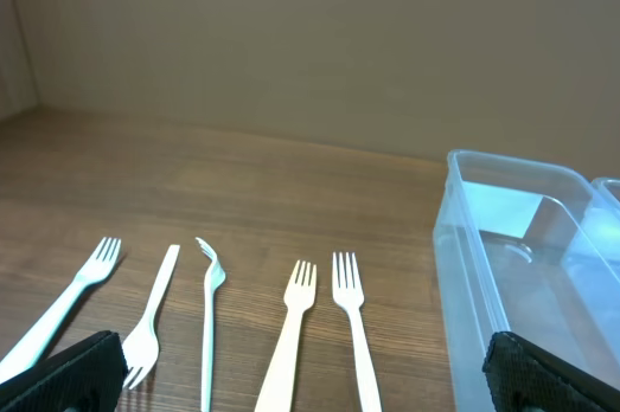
Query: Across and up/down, how far is the white fork at (275, 397) from where the TCP is pointing?
(A) 2.2cm left, 15.1cm up
(B) 2.2cm left, 15.1cm down
(C) 2.2cm right, 15.1cm up
(D) 2.2cm right, 15.1cm down
Result: B
Query: Is the pale fork at (346, 279) within a radius of 60cm around the gripper fingertips?
(A) Yes
(B) No
Result: A
Query: What lateral correction lines the TCP up with the container at (554, 274)?
(A) 25.6cm left
(B) 25.6cm right
Result: B
